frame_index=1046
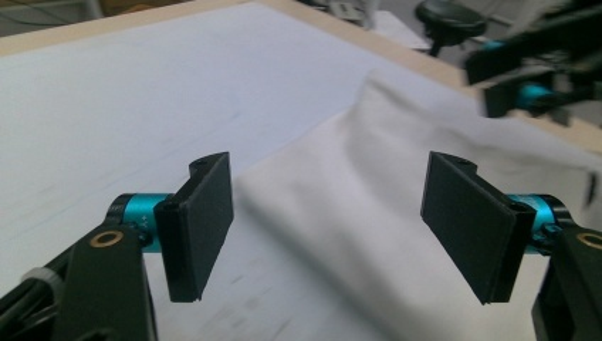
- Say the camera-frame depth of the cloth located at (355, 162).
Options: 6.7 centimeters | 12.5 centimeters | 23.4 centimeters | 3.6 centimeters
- 23.4 centimeters
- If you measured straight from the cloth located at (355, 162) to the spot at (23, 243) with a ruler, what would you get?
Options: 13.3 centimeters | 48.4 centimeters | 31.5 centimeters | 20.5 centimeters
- 20.5 centimeters
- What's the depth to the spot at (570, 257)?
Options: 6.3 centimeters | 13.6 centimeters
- 6.3 centimeters
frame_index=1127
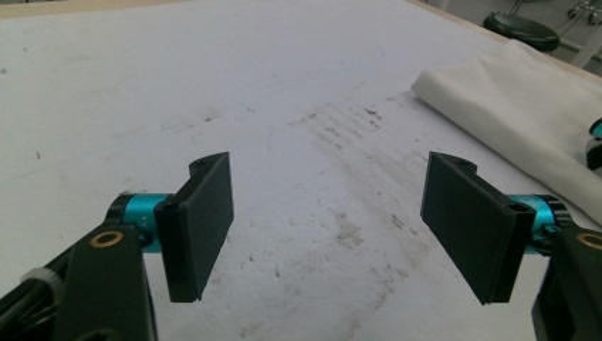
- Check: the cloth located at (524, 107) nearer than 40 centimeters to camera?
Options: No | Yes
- Yes
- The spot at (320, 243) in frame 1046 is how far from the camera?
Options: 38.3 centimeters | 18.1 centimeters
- 18.1 centimeters
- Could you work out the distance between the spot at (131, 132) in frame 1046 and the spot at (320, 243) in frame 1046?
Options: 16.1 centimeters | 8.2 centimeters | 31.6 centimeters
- 16.1 centimeters
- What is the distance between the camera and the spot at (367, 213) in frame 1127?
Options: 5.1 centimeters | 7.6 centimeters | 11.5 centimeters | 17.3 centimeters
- 17.3 centimeters
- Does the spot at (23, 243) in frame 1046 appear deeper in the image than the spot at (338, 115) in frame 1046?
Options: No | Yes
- No
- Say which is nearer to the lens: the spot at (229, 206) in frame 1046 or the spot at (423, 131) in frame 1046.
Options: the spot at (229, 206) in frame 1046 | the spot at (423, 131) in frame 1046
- the spot at (229, 206) in frame 1046
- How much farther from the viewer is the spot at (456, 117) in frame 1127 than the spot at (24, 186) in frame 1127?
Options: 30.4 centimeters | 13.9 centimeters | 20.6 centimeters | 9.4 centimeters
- 9.4 centimeters
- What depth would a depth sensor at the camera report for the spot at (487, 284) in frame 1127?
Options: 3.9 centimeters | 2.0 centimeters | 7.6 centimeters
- 7.6 centimeters
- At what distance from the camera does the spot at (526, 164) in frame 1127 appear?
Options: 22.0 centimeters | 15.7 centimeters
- 22.0 centimeters
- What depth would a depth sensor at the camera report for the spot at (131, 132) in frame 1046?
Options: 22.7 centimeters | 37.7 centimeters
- 22.7 centimeters
